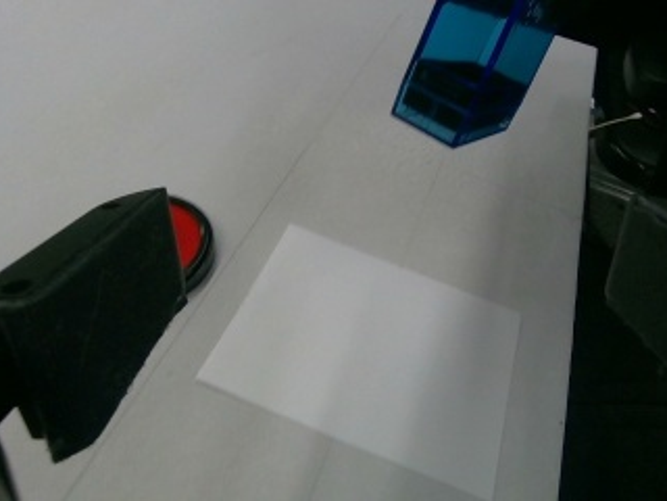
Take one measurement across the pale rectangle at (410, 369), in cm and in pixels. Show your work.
Actual size: about 14.8 cm
Edge pixels: (245, 302), (506, 408)
Apparent size = sqrt((506 - 245)^2 + (408 - 302)^2) = 282 px
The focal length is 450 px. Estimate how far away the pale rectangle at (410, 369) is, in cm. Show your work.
Distance from the camera = focal length * actual size / apparent size = 450 * 14.8 / 282 = 23.6 cm
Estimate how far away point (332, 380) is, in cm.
22.8
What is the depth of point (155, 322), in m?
0.078
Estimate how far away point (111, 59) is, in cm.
34.3
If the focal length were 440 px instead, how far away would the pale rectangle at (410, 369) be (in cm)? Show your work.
Distance from the camera = focal length * actual size / apparent size = 440 * 14.8 / 282 = 23.1 cm
